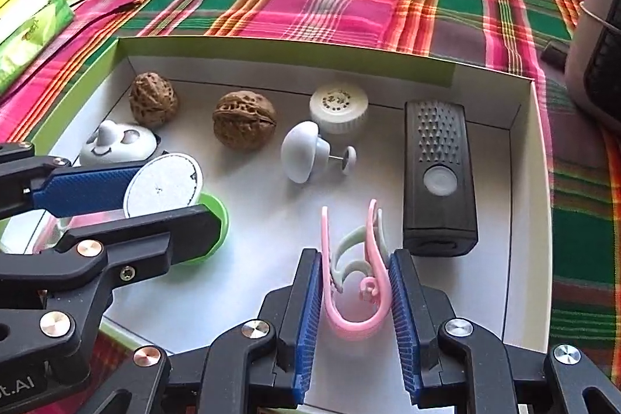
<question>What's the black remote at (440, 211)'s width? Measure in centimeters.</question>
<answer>about 2.6 centimeters</answer>
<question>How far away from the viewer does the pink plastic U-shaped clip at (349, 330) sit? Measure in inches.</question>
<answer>about 4.1 inches</answer>
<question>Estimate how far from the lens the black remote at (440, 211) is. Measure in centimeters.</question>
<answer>about 12.3 centimeters</answer>
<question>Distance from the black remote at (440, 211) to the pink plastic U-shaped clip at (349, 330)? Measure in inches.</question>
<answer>about 2.0 inches</answer>
